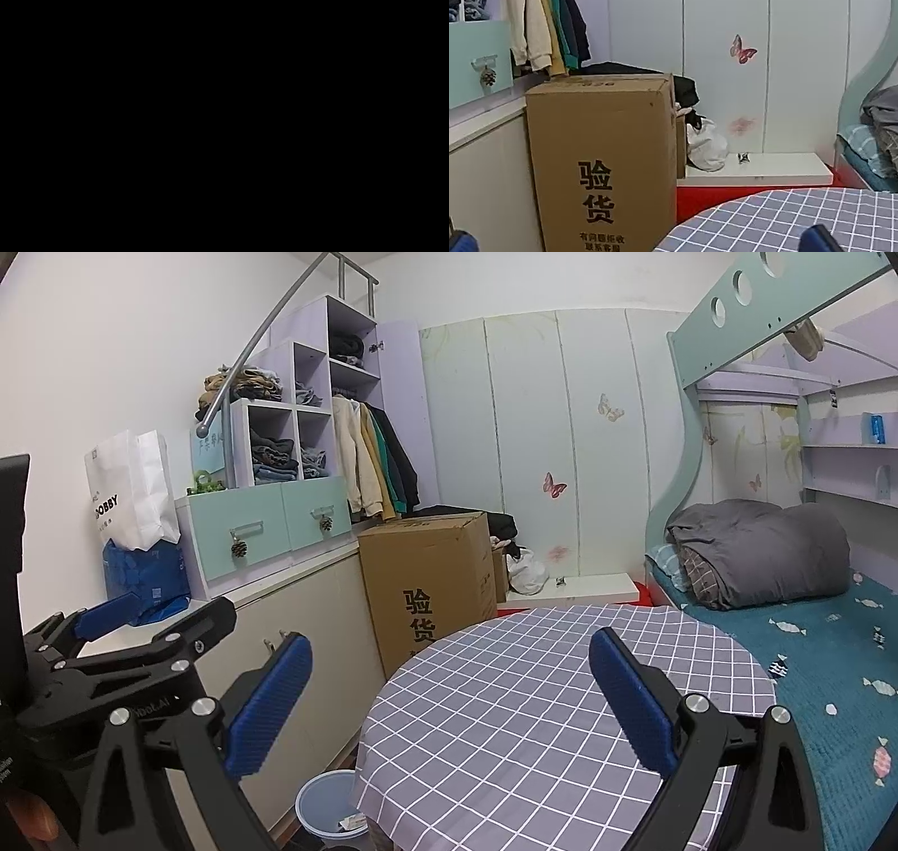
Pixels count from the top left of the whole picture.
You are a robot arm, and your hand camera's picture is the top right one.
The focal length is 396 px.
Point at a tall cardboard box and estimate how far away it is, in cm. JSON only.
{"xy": [609, 187], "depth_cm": 125.2}
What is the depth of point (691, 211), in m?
1.637
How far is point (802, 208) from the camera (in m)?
0.635
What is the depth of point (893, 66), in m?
1.640
